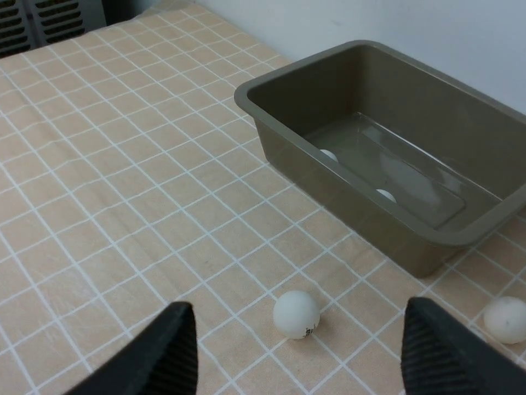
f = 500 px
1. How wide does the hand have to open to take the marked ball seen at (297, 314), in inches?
About 1.6 in.
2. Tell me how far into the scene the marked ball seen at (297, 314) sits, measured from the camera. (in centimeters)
About 40.7 cm.
